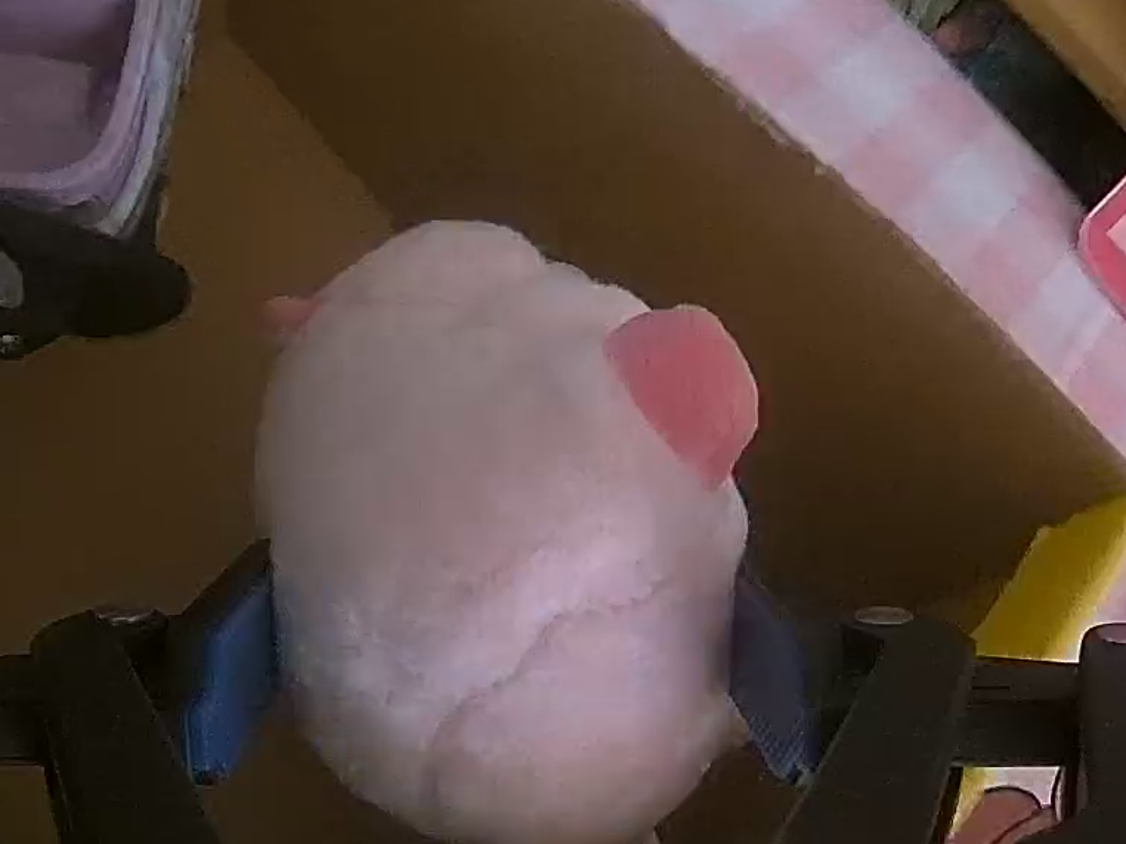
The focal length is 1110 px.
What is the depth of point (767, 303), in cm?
19.6
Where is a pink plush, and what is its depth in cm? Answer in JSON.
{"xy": [500, 562], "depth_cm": 11.1}
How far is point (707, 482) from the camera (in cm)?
11.5
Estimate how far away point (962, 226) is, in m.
0.346
